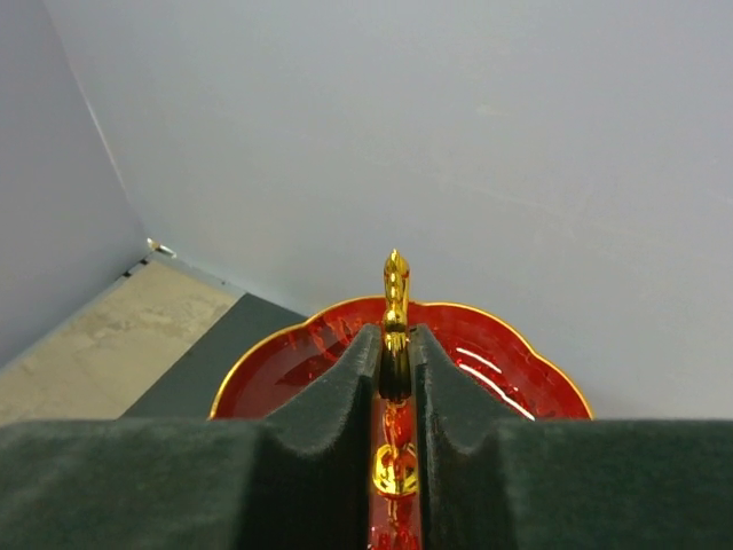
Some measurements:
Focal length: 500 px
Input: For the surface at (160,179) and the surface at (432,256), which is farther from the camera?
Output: My answer is the surface at (160,179).
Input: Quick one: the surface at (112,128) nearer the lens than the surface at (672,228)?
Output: no
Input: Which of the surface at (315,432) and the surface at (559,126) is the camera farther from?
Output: I think the surface at (559,126).
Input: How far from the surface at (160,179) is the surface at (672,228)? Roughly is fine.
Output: approx 23 inches
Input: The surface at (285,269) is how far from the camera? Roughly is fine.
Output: Estimated at 24 inches.
